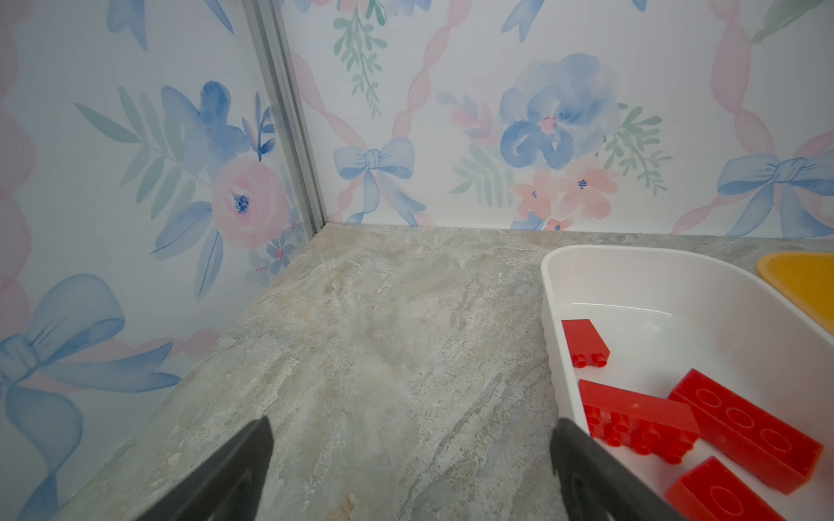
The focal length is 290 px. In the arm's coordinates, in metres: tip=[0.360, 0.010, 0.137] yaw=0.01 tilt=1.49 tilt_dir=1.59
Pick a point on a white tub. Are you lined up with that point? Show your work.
White tub: at (587, 257)
Spot straight below the gripper: below the image
Offset right in the image ≈ 0.173 m
Offset up in the image ≈ 0.194 m
Image right, in the arm's axes = (cos(yaw), sin(yaw)) = (cos(0.01), sin(0.01)) = (1.000, 0.010)
Image up, in the arm's axes = (-sin(yaw), cos(yaw)) = (-0.010, 1.000)
Move = offset right * image right + offset up * image up = 0.173 * (1.000, 0.010) + 0.194 * (-0.010, 1.000) = (0.171, 0.196) m
New position = tip + move = (0.360, 0.010) + (0.171, 0.196) = (0.531, 0.206) m
Distance to move = sqrt(0.171^2 + 0.196^2) = 0.260 m
Lined up (within 0.02 m)? 0.260 >= 0.02, so no
